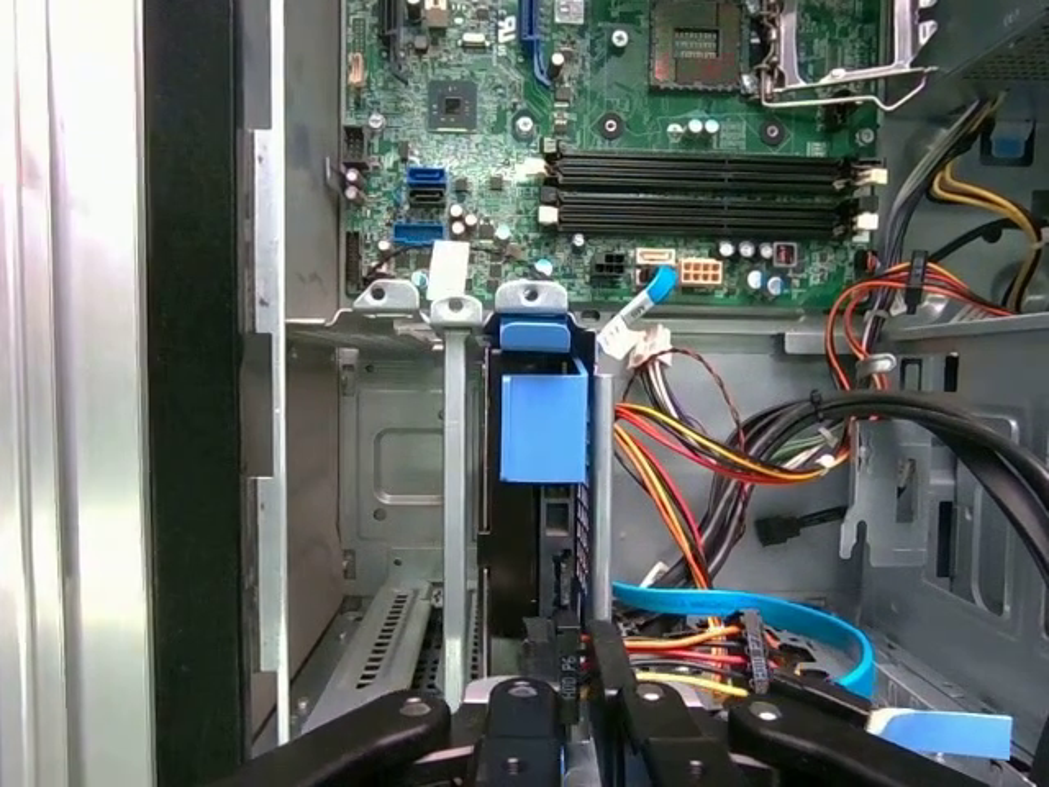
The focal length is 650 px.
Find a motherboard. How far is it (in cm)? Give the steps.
Location: (592, 140)
Edges: (343, 148), (871, 156)
Span in the image = √((871 - 343)² + (156 - 148)²) = 528 px
Actual span ≈ 24.0 cm
Depth = focal length · actual span / span in the image = 650 · 24.0 / 528 = 29.5 cm
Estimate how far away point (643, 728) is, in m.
0.10
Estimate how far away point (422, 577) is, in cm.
31.1
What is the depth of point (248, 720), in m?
0.14
